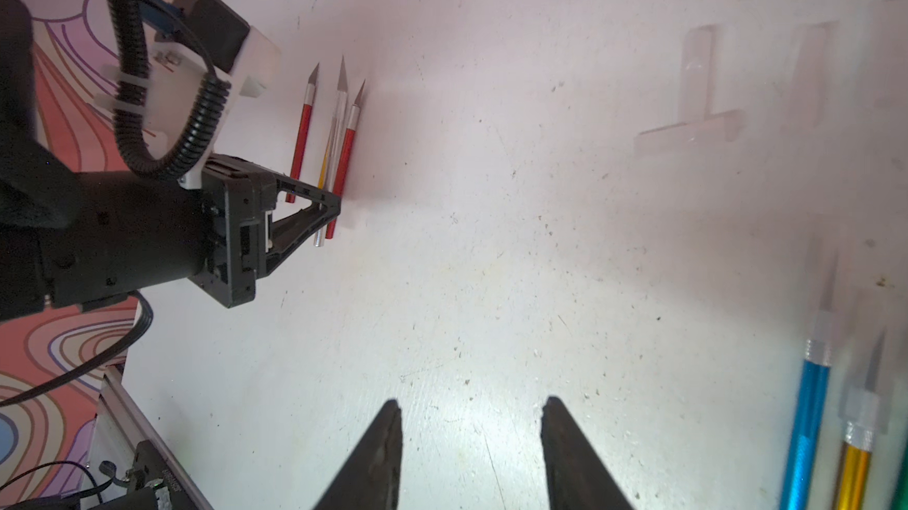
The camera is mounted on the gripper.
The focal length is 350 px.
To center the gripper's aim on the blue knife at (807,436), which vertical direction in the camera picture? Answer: Down.
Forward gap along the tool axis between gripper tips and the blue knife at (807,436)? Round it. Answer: 3 cm.
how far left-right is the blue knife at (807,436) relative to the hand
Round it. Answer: Right: 14 cm.
